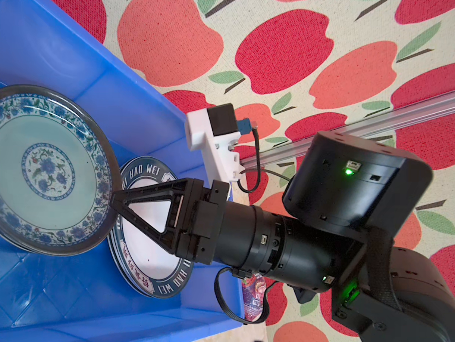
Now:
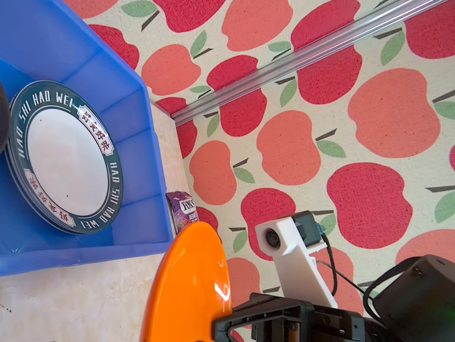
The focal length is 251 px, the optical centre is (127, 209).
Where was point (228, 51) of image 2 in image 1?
[313, 108]
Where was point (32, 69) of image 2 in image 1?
[130, 144]
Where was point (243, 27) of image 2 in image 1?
[334, 89]
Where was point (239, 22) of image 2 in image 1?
[330, 85]
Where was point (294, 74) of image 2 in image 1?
[391, 133]
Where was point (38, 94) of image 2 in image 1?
[134, 168]
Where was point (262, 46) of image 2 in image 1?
[354, 105]
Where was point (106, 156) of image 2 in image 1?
hidden
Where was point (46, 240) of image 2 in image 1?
[126, 299]
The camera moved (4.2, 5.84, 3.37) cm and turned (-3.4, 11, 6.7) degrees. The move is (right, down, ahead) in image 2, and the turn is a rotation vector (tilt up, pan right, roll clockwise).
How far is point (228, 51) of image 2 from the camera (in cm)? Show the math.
Match in image 1: (313, 108)
Lens distortion: small, but non-square pixels can throw off triangulation
Depth ~ 59.9 cm
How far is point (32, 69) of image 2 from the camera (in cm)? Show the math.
Match in image 1: (130, 144)
Lens distortion: small, but non-square pixels can throw off triangulation
Depth ~ 30.9 cm
